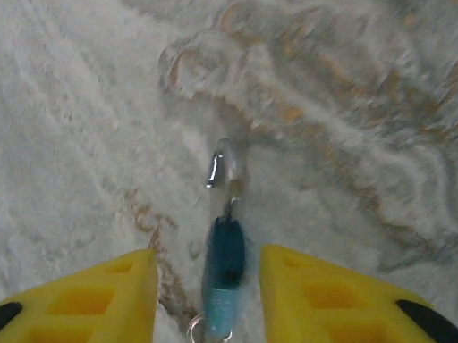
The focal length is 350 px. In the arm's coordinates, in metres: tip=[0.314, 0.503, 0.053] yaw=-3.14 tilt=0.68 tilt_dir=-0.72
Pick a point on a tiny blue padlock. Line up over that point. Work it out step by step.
Tiny blue padlock: at (225, 262)
Spot straight below the gripper: (232, 248)
Offset right in the picture ≈ -0.002 m
Offset up in the picture ≈ -0.004 m
Picture right, in the arm's axes = (cos(yaw), sin(yaw)) = (cos(-3.14), sin(-3.14)) = (-1.000, -0.002)
Picture up, in the arm's axes = (-sin(yaw), cos(yaw)) = (0.002, -1.000)
Move = offset right · picture right + offset up · picture up = -0.002 · (-1.000, -0.002) + (-0.004) · (0.002, -1.000) = (0.002, 0.004) m
New position = tip + move = (0.314, 0.503) + (0.002, 0.004) = (0.316, 0.507) m
Distance to move = √(0.002² + 0.004²) = 0.004 m
Lined up before moving (within 0.02 m)? 0.004 < 0.02, so yes
